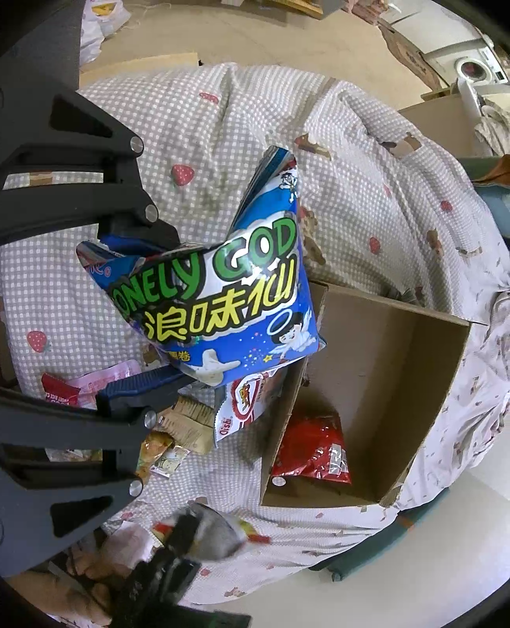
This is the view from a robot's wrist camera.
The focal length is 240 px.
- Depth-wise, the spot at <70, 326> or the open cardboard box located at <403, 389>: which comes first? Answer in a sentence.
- The nearer one is the spot at <70, 326>.
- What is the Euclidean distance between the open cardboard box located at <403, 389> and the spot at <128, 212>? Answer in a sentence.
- I'd say 14.3 in.
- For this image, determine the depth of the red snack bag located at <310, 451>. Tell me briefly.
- 9.5 in or so.
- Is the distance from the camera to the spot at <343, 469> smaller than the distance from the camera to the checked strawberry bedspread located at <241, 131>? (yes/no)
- No.
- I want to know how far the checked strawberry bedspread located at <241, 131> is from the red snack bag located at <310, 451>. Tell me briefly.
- Approximately 13.6 in.
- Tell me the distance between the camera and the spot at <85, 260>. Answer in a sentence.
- I'd say 3.4 in.
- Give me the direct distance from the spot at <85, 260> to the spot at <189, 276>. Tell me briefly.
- Close to 2.3 in.
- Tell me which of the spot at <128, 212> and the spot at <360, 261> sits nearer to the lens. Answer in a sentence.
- The spot at <128, 212> is nearer the lens.
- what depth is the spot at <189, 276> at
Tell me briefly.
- Maybe 2.8 in.
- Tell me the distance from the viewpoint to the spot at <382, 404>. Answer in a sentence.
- It's 12.4 in away.
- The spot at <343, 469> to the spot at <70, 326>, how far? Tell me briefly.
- Close to 13.1 in.
